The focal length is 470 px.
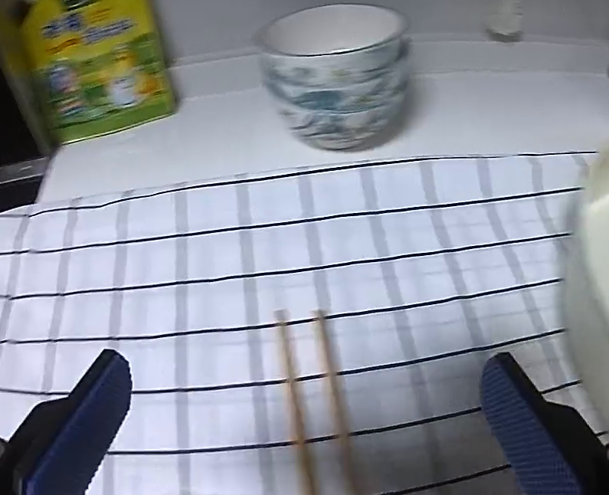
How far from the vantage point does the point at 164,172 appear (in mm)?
398

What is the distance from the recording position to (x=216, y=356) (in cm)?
28.8

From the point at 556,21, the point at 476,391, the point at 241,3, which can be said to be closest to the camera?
the point at 476,391

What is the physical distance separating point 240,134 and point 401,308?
22.5 centimetres

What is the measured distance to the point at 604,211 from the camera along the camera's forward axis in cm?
31.6

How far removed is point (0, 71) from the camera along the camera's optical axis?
325 mm

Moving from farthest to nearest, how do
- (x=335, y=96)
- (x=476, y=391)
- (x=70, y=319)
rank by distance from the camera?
1. (x=335, y=96)
2. (x=70, y=319)
3. (x=476, y=391)

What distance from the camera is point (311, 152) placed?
1.323 feet

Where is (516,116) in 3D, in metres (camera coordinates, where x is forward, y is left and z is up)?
(0.435, -0.219, 0.133)

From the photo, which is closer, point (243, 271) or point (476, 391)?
point (476, 391)

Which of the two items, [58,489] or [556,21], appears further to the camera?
[556,21]

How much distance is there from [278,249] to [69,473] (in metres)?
0.265

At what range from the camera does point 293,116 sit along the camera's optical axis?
0.362m

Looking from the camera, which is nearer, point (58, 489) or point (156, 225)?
point (58, 489)

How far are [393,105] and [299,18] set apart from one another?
0.117 metres

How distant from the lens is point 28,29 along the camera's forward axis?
352mm

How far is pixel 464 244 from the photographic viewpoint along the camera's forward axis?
0.335 metres

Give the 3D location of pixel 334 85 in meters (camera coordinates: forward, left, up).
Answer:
(0.324, -0.022, 0.116)

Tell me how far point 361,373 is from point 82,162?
32.4cm

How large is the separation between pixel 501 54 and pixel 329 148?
0.249 m

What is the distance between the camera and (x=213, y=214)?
348mm

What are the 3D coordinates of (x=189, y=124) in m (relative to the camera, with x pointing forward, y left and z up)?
(0.438, 0.112, 0.119)

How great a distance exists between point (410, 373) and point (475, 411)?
0.047m
